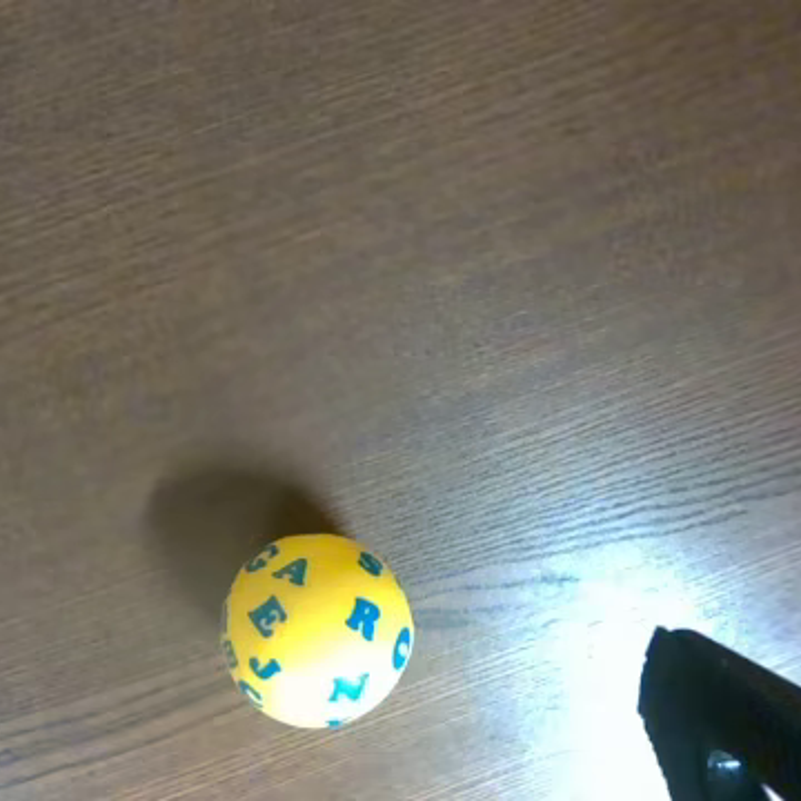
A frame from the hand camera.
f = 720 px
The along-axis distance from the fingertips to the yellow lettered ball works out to 0.105 metres.
